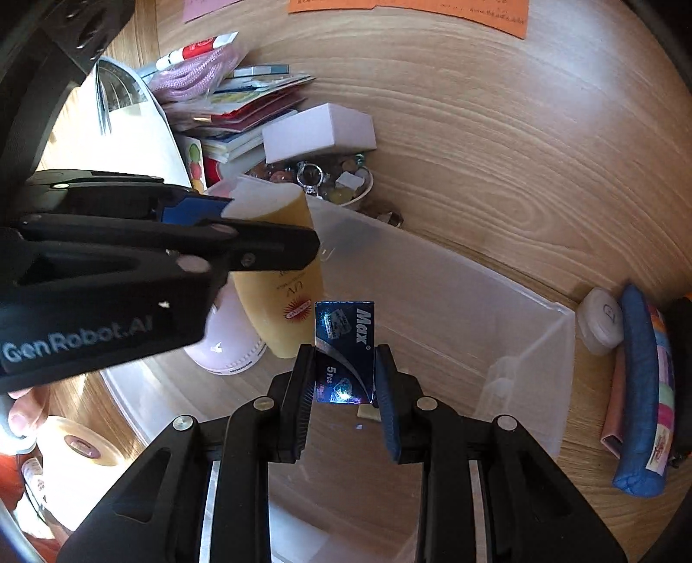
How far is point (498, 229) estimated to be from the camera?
20.7cm

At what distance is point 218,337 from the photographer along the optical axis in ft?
0.440

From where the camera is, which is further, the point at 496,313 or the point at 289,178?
the point at 289,178

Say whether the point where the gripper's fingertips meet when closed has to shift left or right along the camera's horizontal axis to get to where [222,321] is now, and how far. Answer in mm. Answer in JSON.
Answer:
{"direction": "left", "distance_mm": 67}

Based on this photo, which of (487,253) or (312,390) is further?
(487,253)

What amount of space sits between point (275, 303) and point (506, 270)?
0.217m

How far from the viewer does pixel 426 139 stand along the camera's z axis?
0.614 feet

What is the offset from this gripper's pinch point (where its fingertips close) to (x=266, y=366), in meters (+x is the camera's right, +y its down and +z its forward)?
(-0.050, 0.014, 0.032)

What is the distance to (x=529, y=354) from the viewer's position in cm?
12.9

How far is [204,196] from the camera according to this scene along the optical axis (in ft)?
0.342

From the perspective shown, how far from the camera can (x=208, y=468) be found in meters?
0.058

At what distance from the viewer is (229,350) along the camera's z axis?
137 millimetres

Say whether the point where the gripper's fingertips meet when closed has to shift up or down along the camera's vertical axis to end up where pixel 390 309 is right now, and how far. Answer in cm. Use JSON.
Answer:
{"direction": "up", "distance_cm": 2.1}

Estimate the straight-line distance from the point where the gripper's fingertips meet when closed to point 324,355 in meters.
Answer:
0.021

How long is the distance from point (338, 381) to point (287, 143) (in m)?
0.165

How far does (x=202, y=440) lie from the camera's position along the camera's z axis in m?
0.061

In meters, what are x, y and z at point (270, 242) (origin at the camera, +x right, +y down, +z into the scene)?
(-0.025, -0.015, 0.088)

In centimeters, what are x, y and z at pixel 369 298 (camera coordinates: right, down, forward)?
(1.9, 0.8, 18.6)

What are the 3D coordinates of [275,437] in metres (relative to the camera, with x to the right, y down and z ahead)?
(-0.019, 0.042, 0.065)

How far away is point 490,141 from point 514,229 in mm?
82

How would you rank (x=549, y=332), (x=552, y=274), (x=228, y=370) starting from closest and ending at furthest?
1. (x=549, y=332)
2. (x=228, y=370)
3. (x=552, y=274)

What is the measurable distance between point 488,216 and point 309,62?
0.212m

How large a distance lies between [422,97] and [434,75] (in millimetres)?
22

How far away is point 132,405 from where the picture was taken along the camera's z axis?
0.442 ft

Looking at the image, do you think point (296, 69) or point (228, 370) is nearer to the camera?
point (228, 370)

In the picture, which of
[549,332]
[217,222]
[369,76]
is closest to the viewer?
[217,222]

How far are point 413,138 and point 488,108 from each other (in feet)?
0.230
